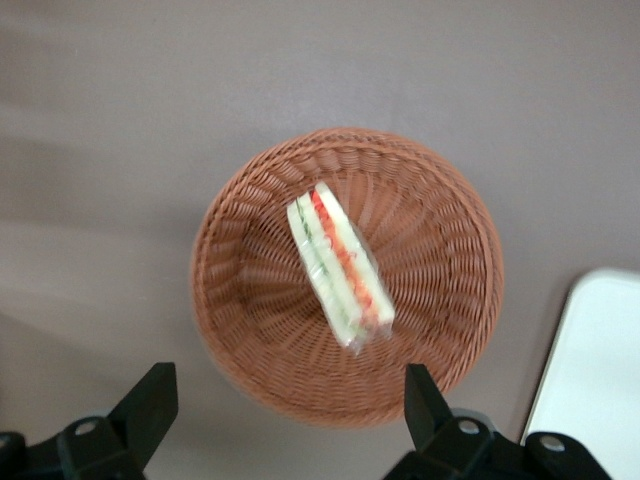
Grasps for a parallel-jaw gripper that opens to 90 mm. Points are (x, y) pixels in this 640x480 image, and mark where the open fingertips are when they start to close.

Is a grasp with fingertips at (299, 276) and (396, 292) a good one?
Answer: No

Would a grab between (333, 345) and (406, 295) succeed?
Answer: Yes

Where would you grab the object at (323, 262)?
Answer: [[304, 307], [392, 262]]

